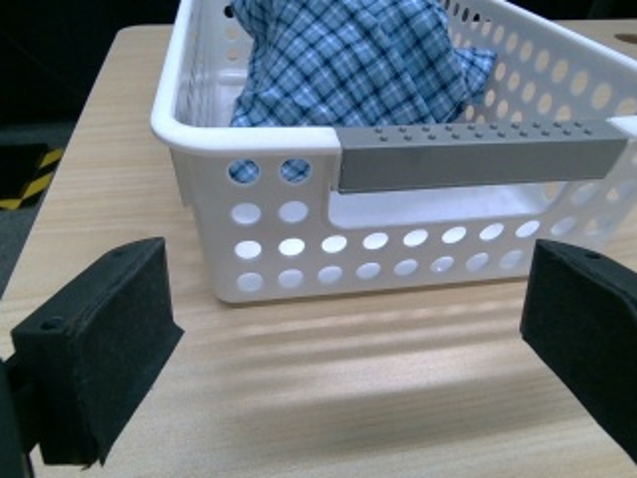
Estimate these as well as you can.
Input: Of pixel (x=365, y=100) and pixel (x=66, y=28), which one is farther from the camera? Tell me briefly.
Output: Probably pixel (x=66, y=28).
Input: How far from the camera would you say pixel (x=34, y=186) is? Give it in meters. Tell me briefly.
Output: 1.27 meters or so.
Input: Work out whether pixel (x=516, y=275) or pixel (x=122, y=269) is the more distant one. Tell me briefly.
Output: Pixel (x=516, y=275), by depth.
Input: What's the distance from my viewpoint to pixel (x=444, y=291)? Give it in meters. Tell me briefly.
Output: Around 0.17 meters.
Input: Give me the range from the camera to pixel (x=512, y=289). Give it in meters. Tell me briefly.
Output: Somewhere near 0.17 meters.
